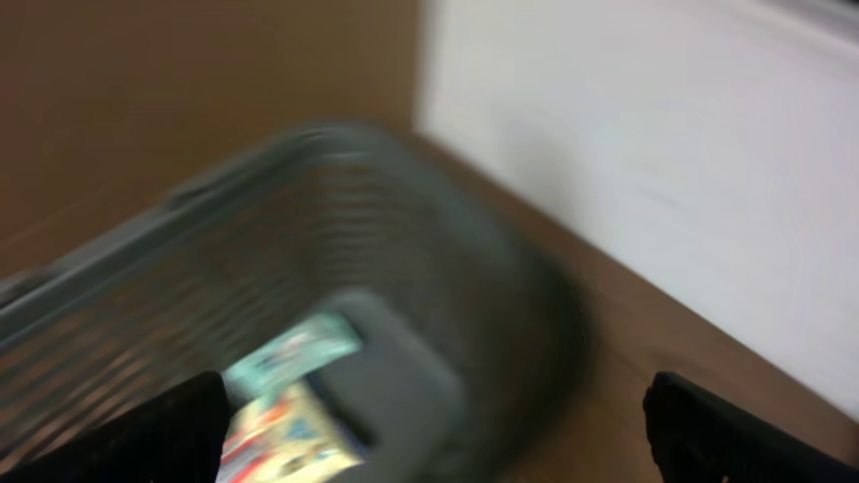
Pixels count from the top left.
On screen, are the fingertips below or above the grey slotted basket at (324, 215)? below
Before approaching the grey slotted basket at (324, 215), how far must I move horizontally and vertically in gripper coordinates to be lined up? 0.113 meters to the left, then 0.101 meters down
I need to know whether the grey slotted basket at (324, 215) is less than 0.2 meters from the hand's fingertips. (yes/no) no
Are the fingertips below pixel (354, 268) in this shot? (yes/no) yes
